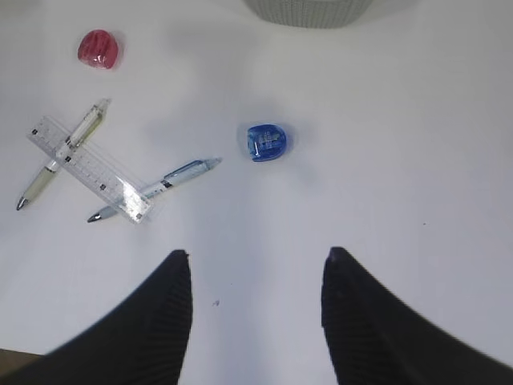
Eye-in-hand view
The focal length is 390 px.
camera range to the ruler (cm) = 43
approach-axis distance from fingertips to the blue sharpener (cm) = 28
